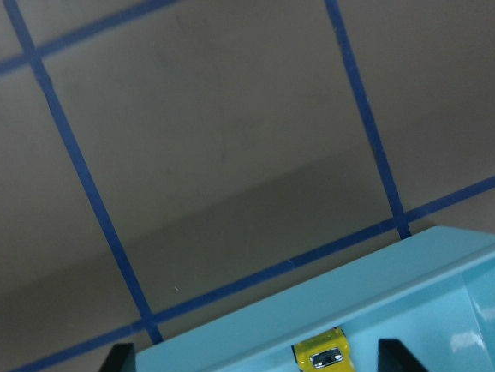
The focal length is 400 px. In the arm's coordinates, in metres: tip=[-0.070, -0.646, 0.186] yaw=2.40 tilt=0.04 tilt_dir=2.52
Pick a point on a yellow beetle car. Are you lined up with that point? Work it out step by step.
Yellow beetle car: pixel (322, 356)
Where the gripper would land: (229, 253)
Offset right in the picture ≈ 0.074 m
Offset up in the picture ≈ -0.083 m
Picture right, in the arm's axes = (cos(yaw), sin(yaw)) = (cos(2.40), sin(2.40)) = (-0.737, 0.675)
Picture up, in the arm's axes = (-sin(yaw), cos(yaw)) = (-0.675, -0.737)
Move = offset right * picture right + offset up * picture up = 0.074 * (-0.737, 0.675) + (-0.083) * (-0.675, -0.737) = (0.001, 0.111) m
Goal = tip + move = (-0.070, -0.646) + (0.001, 0.111) = (-0.069, -0.535) m
Distance to move = sqrt(0.001^2 + 0.111^2) = 0.111 m
Lined up (within 0.02 m)? 0.111 >= 0.02, so no
